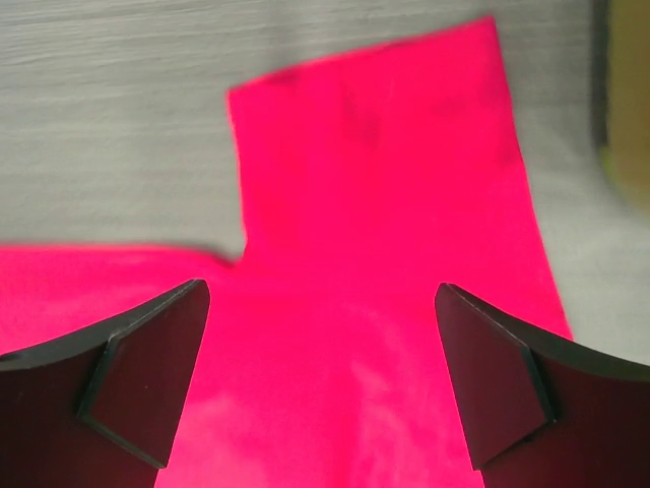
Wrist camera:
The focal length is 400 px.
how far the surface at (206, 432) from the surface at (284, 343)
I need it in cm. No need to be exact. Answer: Around 11 cm.
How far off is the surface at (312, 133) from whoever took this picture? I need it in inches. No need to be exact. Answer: Depth: 10 in.
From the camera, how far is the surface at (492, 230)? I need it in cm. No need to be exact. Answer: 25 cm.
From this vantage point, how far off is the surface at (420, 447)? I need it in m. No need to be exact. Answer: I'd estimate 0.29 m.
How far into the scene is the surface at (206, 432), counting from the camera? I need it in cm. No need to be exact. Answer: Around 32 cm.
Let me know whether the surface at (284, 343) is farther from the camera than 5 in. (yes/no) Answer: yes
